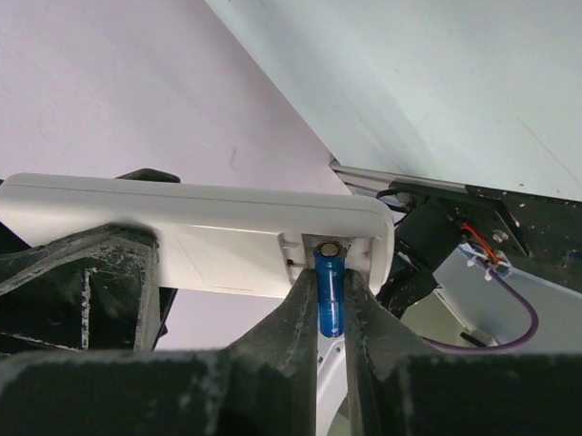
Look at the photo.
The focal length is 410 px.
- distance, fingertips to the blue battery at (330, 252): 24 millimeters.
